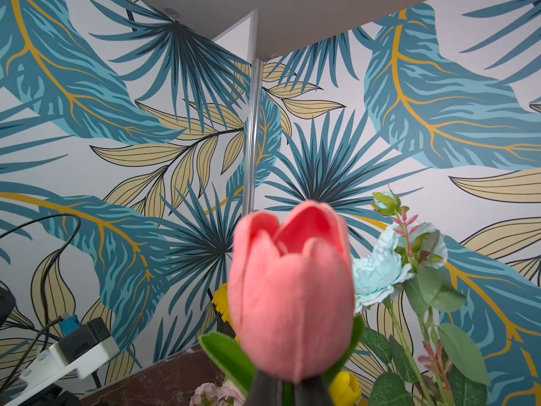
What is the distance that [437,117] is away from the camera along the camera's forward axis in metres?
0.466

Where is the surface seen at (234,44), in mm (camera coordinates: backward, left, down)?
(-1071, 166, -691)

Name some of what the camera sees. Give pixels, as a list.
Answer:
- pink tulip (290, 292)

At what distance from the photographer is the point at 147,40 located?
63.1cm

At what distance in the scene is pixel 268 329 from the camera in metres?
0.061

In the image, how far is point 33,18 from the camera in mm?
499

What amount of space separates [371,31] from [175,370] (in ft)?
3.334

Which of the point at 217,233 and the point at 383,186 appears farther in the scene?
the point at 217,233

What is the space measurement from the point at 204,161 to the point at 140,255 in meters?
0.328

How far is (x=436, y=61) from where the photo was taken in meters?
0.465

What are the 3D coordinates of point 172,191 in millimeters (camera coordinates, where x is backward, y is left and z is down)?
(-731, 299, -34)

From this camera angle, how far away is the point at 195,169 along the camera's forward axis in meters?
0.770

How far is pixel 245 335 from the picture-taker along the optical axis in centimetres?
6.4

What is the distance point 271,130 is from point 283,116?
0.226 feet

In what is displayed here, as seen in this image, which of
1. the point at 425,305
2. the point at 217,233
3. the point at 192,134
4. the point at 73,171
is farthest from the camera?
the point at 217,233

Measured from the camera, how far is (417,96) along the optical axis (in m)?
0.494

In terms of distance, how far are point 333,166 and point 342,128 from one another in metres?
0.103

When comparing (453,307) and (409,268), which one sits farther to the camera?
(409,268)
